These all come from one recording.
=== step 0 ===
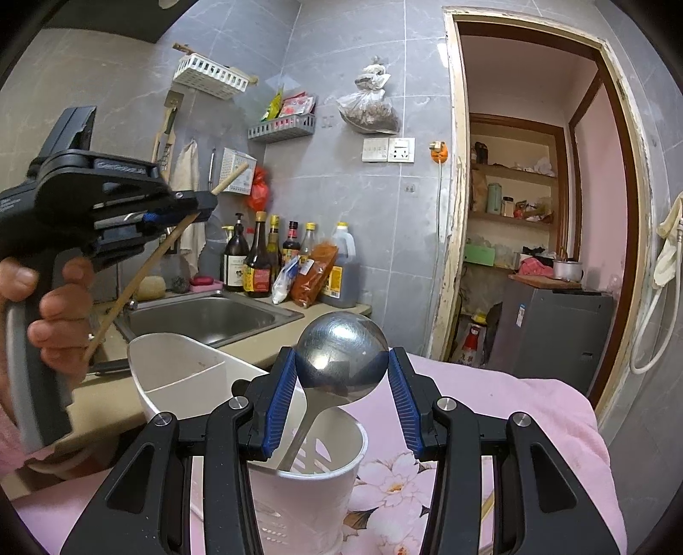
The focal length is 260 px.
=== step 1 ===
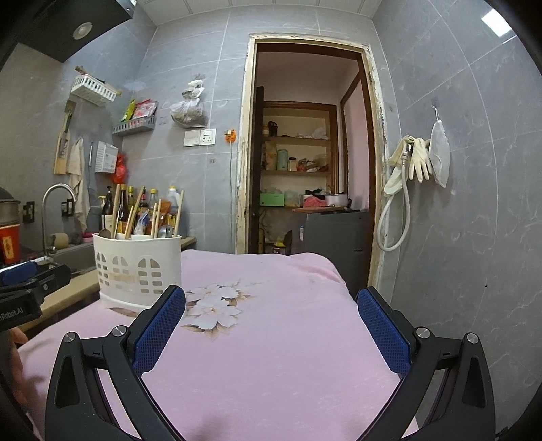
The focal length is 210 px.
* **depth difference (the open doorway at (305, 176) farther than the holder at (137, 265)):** 2.013 meters.
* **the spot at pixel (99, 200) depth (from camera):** 0.822 meters.
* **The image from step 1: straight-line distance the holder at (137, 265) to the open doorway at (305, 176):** 2.188 meters.
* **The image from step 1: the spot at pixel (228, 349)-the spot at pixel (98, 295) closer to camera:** The spot at pixel (228, 349).
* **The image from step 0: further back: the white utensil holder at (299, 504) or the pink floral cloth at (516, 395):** The pink floral cloth.
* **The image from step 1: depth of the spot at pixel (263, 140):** 2.157 meters.
